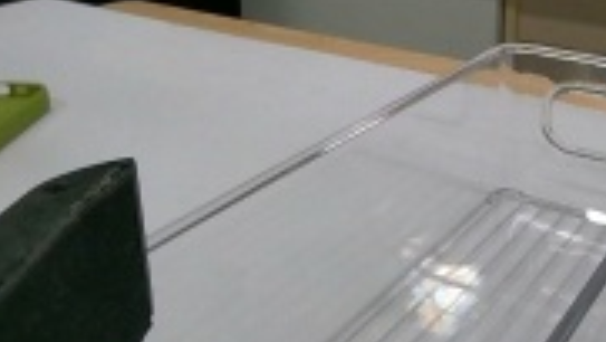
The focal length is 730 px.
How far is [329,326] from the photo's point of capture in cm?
25.7

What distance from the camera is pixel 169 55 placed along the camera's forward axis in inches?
22.49

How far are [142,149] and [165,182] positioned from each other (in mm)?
46

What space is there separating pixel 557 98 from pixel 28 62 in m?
0.410

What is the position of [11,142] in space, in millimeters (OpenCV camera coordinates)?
(-161, -17, 432)

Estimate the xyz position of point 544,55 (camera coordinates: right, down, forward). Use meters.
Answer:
(0.104, -0.050, 0.301)

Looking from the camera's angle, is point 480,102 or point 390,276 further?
point 480,102

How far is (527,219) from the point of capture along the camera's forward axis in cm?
31.6

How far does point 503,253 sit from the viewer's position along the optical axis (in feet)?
0.966

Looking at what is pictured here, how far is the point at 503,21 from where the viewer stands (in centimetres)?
154.8

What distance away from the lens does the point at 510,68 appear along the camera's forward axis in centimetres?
31.3

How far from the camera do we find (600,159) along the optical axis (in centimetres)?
30.4

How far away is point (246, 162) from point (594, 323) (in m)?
0.260

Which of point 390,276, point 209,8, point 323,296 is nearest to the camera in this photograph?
point 323,296

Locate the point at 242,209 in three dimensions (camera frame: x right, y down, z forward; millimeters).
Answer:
(-16, 10, 204)

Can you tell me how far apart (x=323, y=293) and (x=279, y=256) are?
1.24 inches

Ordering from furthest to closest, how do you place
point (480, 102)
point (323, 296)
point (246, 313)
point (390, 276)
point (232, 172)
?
point (232, 172) → point (480, 102) → point (390, 276) → point (323, 296) → point (246, 313)

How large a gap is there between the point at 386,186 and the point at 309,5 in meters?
1.660

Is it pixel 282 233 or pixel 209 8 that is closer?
pixel 282 233

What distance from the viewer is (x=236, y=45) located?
582 mm

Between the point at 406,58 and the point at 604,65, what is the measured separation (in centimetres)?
30.4

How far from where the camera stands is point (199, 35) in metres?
0.612

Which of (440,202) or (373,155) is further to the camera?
(440,202)
